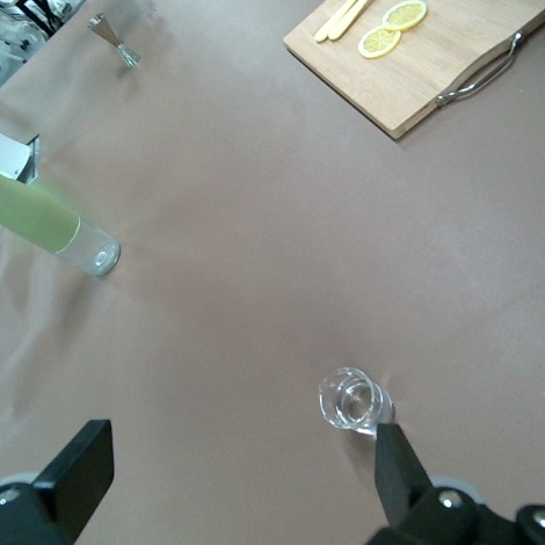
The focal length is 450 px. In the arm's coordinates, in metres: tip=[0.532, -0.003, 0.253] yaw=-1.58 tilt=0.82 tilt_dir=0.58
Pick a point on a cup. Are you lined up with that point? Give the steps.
Cup: pixel (356, 405)
Where the gripper would land if lowered straight down: (427, 482)
Gap right in the picture ≈ -0.053 m
Gap up in the picture ≈ 0.069 m
Picture right, in the arm's axes = (cos(yaw), sin(yaw)) = (cos(-1.58), sin(-1.58)) = (-0.009, -1.000)
Picture up, in the arm's axes = (-sin(yaw), cos(yaw)) = (1.000, -0.009)
Move = gap right × picture right + gap up × picture up = -0.053 × (-0.009, -1.000) + 0.069 × (1.000, -0.009) = (0.069, 0.052) m
New position = tip + move = (0.532, -0.003) + (0.069, 0.052) = (0.601, 0.049) m
Length of the move = √(0.069² + 0.052²) = 0.086 m
Lined up (within 0.02 m)? 0.086 ≥ 0.02, so no
